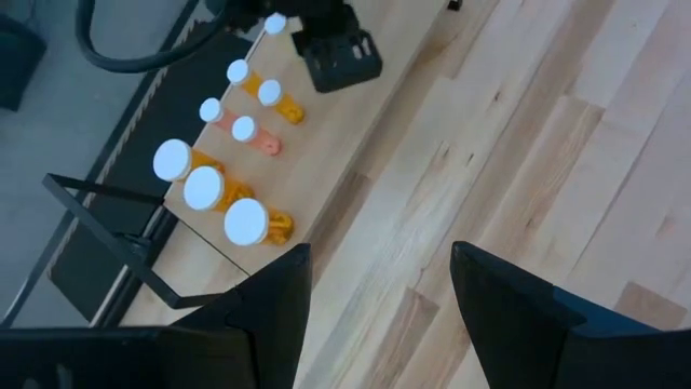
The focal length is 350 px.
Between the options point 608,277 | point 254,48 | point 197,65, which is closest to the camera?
point 608,277

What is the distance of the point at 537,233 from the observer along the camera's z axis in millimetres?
354

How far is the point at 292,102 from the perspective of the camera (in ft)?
1.279

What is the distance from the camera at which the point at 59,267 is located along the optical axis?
5.664ft

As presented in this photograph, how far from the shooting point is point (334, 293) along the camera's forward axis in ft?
1.335

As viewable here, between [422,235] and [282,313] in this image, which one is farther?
[422,235]

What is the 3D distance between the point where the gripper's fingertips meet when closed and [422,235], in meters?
0.289

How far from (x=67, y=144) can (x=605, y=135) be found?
2340mm

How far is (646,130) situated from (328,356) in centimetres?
40.4

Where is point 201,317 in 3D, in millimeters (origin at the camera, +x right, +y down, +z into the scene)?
(-26, 21, 62)

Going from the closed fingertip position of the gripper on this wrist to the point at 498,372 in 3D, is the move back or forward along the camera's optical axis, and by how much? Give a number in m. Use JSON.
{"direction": "back", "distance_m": 0.030}

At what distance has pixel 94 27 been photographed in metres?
1.974

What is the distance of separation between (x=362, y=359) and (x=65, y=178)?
13.96 inches

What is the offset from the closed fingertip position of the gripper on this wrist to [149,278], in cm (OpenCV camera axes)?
(-16.3, 4.3, 15.7)

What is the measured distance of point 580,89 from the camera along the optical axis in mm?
367

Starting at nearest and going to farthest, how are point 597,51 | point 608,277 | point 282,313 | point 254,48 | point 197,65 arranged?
point 282,313
point 608,277
point 597,51
point 254,48
point 197,65

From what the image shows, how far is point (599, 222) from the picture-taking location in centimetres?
33.9

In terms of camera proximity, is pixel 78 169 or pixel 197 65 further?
pixel 78 169

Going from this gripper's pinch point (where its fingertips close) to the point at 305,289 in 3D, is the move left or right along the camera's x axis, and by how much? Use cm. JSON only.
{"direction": "left", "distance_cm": 2.2}

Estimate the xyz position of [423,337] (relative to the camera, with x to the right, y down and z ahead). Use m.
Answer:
(0.079, 0.147, 0.368)

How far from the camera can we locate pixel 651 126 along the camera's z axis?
13.40 inches

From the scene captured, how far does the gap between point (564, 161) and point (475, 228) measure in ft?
0.371

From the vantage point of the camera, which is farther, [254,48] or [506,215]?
[254,48]

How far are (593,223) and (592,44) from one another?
0.193 metres

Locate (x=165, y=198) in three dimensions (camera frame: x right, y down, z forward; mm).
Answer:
(-237, 0, 449)

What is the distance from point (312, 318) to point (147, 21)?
6.816 ft

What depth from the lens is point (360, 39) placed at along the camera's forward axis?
26.4cm
